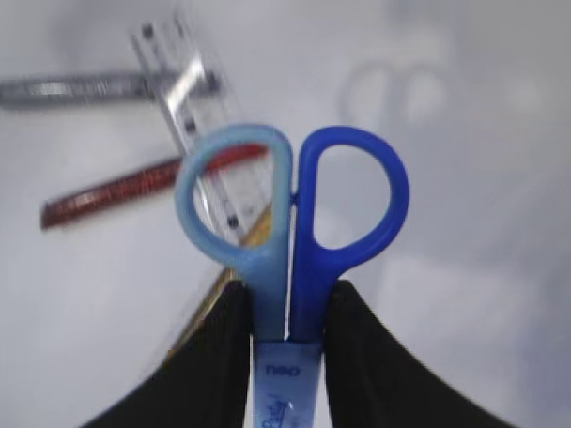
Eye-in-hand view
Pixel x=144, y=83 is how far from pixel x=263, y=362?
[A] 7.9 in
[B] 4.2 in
A
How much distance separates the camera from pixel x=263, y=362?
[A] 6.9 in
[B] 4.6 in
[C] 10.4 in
B
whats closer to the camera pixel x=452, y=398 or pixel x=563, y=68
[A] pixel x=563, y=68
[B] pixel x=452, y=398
B
